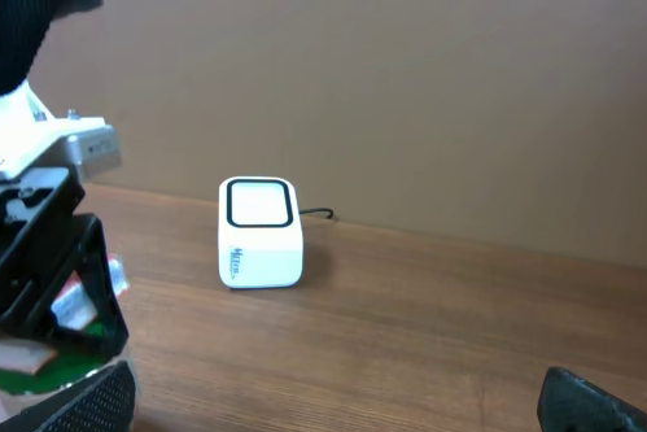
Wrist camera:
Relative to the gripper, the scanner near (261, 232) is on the left.
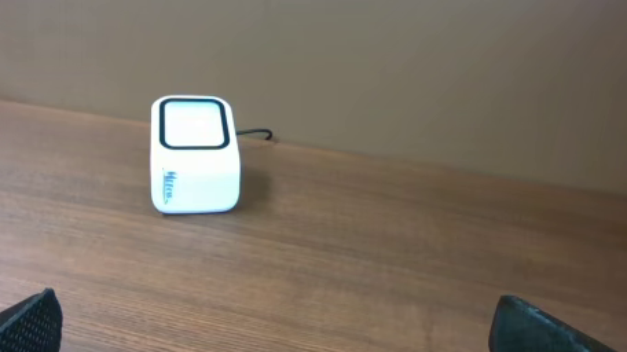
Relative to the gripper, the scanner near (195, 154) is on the left.
